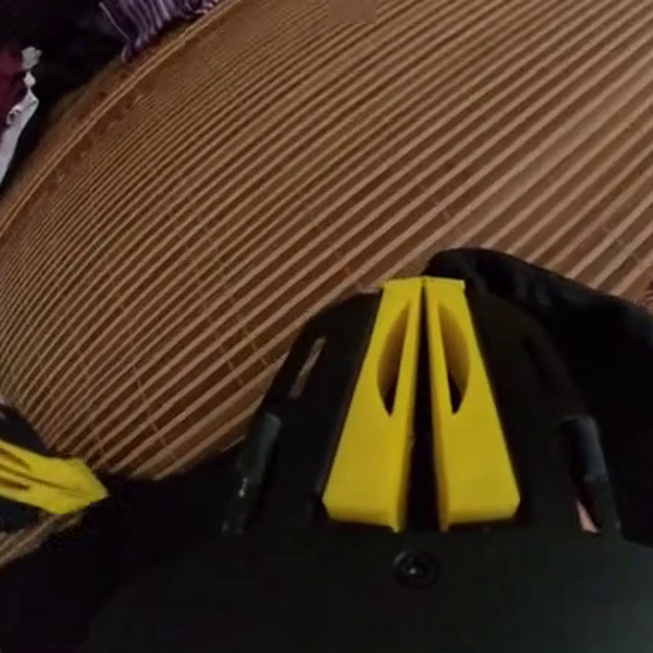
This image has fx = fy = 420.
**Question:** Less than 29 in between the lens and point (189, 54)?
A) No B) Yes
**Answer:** B

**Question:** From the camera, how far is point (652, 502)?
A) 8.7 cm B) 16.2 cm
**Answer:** B

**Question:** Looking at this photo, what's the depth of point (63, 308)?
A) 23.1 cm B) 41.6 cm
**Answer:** B

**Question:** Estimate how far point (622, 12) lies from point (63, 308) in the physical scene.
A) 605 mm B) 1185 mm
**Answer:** A

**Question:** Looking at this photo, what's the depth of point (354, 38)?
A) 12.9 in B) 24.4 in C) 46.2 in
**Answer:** A

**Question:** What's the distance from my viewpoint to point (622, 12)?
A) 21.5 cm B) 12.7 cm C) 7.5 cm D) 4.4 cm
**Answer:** A

